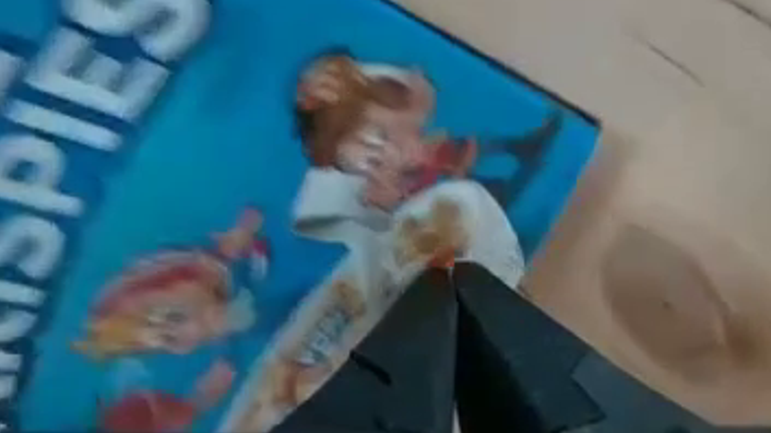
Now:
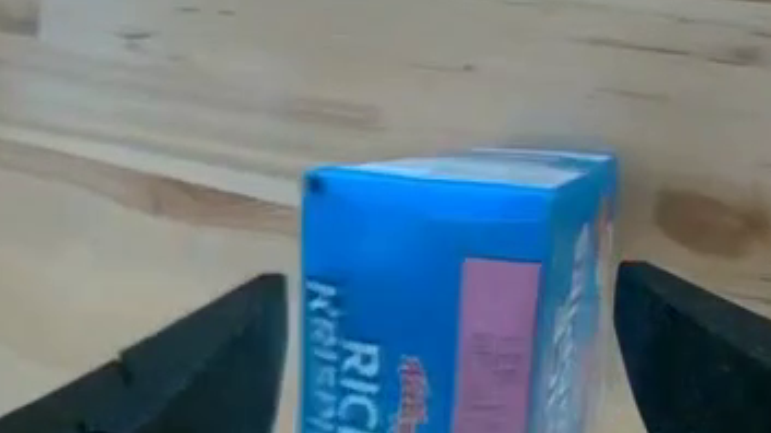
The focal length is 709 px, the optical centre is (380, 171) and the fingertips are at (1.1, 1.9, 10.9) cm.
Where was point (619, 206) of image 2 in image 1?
[559, 208]
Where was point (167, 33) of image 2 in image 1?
out of view
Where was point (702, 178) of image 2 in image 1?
[703, 233]
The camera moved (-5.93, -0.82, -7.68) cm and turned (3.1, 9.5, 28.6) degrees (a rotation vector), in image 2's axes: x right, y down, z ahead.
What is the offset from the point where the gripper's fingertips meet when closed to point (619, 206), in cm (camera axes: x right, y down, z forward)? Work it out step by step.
Same point in image 1: (559, 208)
Lens distortion: small
With the camera's turn undone = (559, 208) rotated by (-3.1, -9.5, -28.6) degrees = (448, 184)
Parallax in x = 448 − 619 = -171 px
Pixels from centre = 448 − 380 = 68 px
Depth = (focal length × move right − pixels from centre × move ahead) ÷ parallax = (709 × (-5.93) − 68 × (-7.68)) ÷ (-171) = (-4204.37 − (-522.24)) ÷ (-171) = -3682.13 ÷ (-171) = 21.5 cm
Right of the camera = (x − centre x) × depth ÷ focal length = (619 − 380) × 21.5 ÷ 709 = 7.2 cm
Down from the camera = (y − centre y) × depth ÷ focal length = (206 − 171) × 21.5 ÷ 709 = 1.1 cm
Offset = (right, down, depth) − fingertips = (7.2, 1.1, 21.5) − (1.1, 1.9, 10.9) = (6.1, -0.8, 10.6) cm
Is that point where the fingertips would close? no
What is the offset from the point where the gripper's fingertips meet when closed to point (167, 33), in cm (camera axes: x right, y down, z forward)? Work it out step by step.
Same point in image 1: out of view, so can't triangulate
Depth by eye ≈ 27.1 cm
Right of the camera = (x − centre x) × depth ÷ focal length = (167 − 380) × 27.1 ÷ 709 = -8.1 cm
Down from the camera = (y − centre y) × depth ÷ focal length = (33 − 171) × 27.1 ÷ 709 = -5.3 cm
Offset = (right, down, depth) − fingertips = (-8.1, -5.3, 27.1) − (1.1, 1.9, 10.9) = (-9.2, -7.2, 16.2) cm
Is that point where the fingertips would close? no
